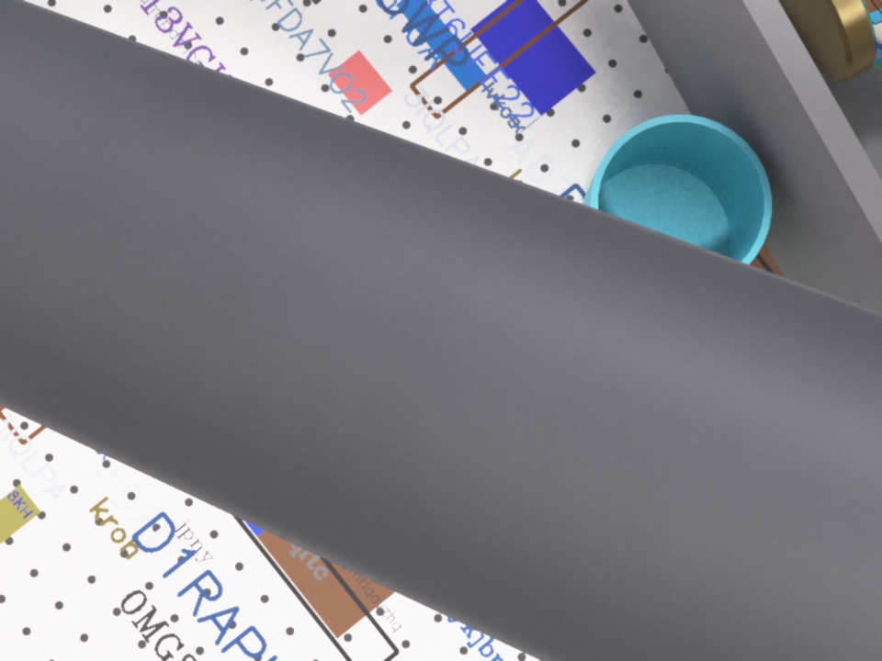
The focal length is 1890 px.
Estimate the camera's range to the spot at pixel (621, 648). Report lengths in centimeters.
24.8 cm.
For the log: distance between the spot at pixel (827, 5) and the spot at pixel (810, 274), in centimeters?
11.4 cm.
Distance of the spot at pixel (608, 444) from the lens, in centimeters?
24.2 cm.
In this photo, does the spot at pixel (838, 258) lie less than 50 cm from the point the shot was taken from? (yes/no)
No.
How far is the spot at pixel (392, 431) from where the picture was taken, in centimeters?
25.4 cm.
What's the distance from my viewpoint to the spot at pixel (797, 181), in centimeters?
75.2 cm.
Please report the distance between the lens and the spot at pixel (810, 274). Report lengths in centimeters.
80.7 cm.
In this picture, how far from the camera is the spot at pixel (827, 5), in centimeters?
79.4 cm.
